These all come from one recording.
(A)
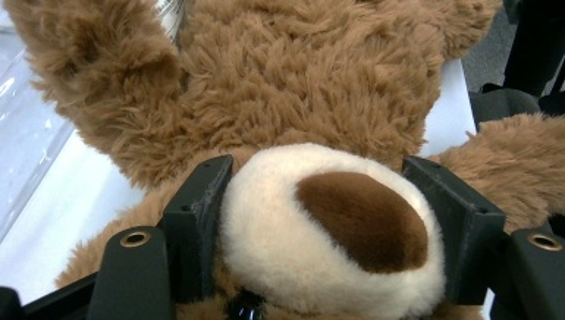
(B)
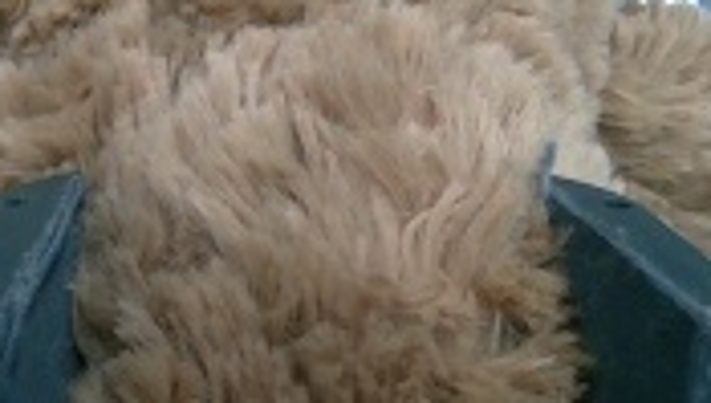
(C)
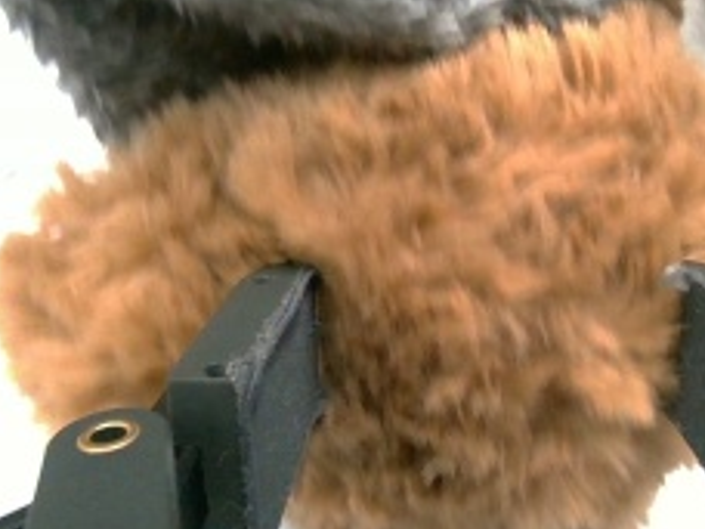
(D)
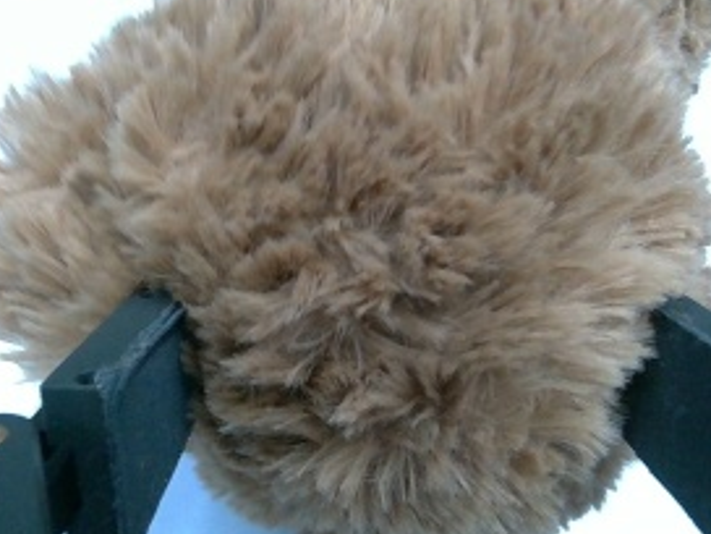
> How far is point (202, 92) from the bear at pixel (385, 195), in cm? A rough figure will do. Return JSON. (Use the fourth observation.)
{"result_cm": 3}
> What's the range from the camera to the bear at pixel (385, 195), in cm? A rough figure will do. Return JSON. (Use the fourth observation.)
{"result_cm": 8}
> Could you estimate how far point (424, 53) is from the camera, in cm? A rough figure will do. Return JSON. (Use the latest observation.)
{"result_cm": 9}
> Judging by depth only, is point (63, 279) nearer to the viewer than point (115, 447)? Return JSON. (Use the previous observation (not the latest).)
{"result": false}
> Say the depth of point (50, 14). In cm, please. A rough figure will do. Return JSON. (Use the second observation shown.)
{"result_cm": 10}
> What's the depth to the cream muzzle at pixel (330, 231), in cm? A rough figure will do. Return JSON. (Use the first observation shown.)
{"result_cm": 7}
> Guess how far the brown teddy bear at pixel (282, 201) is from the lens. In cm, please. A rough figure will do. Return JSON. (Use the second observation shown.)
{"result_cm": 8}
